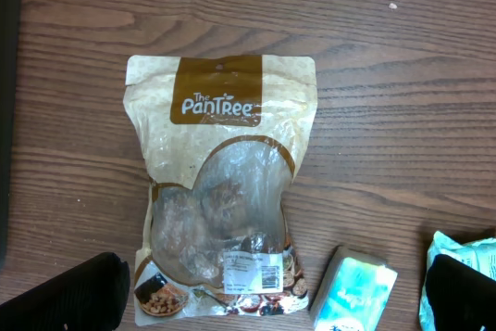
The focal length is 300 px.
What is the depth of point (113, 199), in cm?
26.8
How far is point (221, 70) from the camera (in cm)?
23.5
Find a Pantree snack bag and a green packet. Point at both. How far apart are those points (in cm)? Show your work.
Pantree snack bag: pixel (221, 112), depth: about 23.0 cm
Green packet: pixel (358, 279), depth: about 25.3 cm
Gap in the image plane: about 17.6 cm
Depth gap = 25.3 - 23.0 = 2.3 cm
Straight-line distance = sqrt(gap in the image plane^2 + depth gap^2) = sqrt(17.6^2 + 2.3^2) = 17.7 cm
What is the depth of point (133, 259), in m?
0.28
